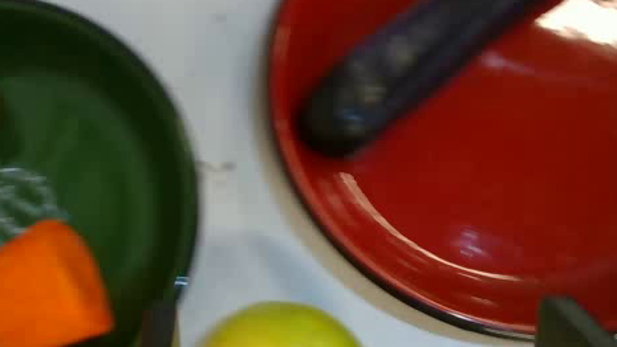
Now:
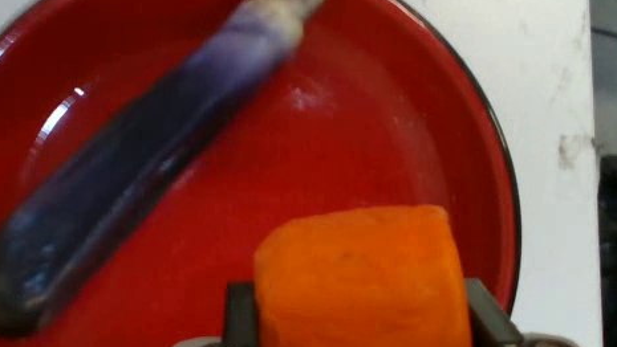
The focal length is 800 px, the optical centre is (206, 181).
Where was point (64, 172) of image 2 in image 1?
[399, 24]
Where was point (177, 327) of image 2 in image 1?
[465, 174]
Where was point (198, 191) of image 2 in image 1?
[493, 65]
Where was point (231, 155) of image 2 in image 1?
[525, 39]
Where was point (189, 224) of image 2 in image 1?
[482, 91]
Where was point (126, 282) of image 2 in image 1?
[423, 132]
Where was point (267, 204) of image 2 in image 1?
[554, 84]
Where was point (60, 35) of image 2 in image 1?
out of view
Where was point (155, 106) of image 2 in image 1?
out of view
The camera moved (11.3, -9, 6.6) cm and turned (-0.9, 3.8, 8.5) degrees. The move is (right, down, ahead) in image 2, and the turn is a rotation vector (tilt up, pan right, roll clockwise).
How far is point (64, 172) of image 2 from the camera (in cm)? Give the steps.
Match in image 1: (399, 24)
Lens distortion: small
Without the rotation = (399, 24) rotated by (0.9, -3.8, -8.5) degrees = (319, -10)
Parallax in x = 319 - 64 = 255 px
Pixels from centre = 319 - 206 = 113 px
Depth = (focal length * move right - pixels from centre * move ahead) / parallax = (800 * 11.3 - 113 * 6.6) / 255 = (9040 - 745.8) / 255 = 8294.2 / 255 = 32.5 cm
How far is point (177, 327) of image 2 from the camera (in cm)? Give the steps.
Match in image 1: (465, 174)
Lens distortion: small
Without the rotation = (465, 174) rotated by (0.9, -3.8, -8.5) degrees = (403, 128)
Parallax in x = 403 - 177 = 226 px
Pixels from centre = 403 - 206 = 197 px
Depth = (focal length * move right - pixels from centre * move ahead) / parallax = (800 * 11.3 - 197 * 6.6) / 226 = (9040 - 1300.2) / 226 = 7739.8 / 226 = 34.2 cm
